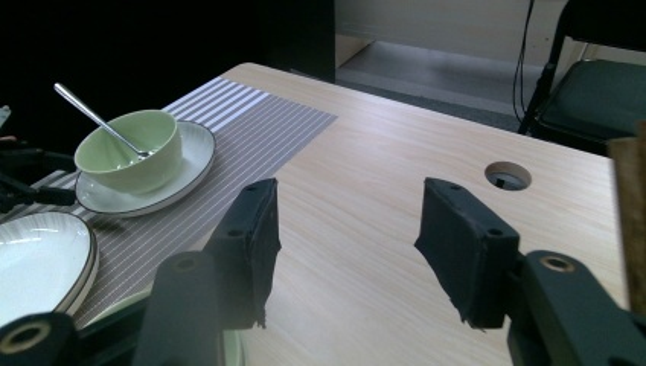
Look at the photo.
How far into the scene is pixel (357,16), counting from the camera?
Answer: 1.70 m
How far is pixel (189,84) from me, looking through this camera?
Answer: 1.62 m
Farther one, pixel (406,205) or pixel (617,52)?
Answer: Pixel (617,52)
